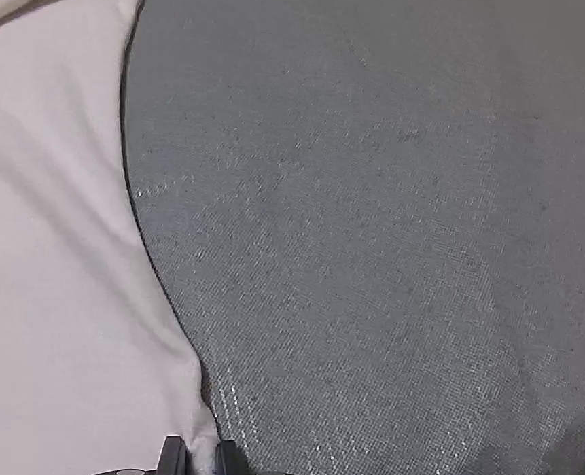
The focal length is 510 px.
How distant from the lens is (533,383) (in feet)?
0.626

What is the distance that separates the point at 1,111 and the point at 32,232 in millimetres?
96

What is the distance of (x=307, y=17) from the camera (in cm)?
29.7

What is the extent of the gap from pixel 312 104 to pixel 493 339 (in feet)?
0.469

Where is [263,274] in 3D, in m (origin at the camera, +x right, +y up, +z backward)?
(-0.012, -0.015, -0.209)

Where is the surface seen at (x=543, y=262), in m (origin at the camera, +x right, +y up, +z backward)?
(0.119, -0.007, -0.219)

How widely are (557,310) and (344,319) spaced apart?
0.102 metres

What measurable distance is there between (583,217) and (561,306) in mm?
56

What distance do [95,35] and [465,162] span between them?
22.6 cm

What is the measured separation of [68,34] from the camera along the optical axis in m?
0.288

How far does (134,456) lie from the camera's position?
0.150m

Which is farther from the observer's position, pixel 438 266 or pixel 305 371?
pixel 438 266

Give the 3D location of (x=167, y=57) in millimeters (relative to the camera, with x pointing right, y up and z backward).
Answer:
(-67, 106, -275)

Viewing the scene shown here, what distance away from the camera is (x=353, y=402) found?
0.184 meters

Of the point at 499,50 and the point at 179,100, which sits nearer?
the point at 179,100

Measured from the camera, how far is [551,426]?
0.182 meters

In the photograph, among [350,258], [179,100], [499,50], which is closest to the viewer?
[350,258]

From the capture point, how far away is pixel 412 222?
22.4cm

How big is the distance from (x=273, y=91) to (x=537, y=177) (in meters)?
0.144

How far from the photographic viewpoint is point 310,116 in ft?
0.830

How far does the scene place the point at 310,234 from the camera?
219 millimetres

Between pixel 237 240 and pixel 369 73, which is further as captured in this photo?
pixel 369 73

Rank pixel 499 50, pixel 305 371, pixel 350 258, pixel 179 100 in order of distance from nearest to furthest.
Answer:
pixel 305 371
pixel 350 258
pixel 179 100
pixel 499 50
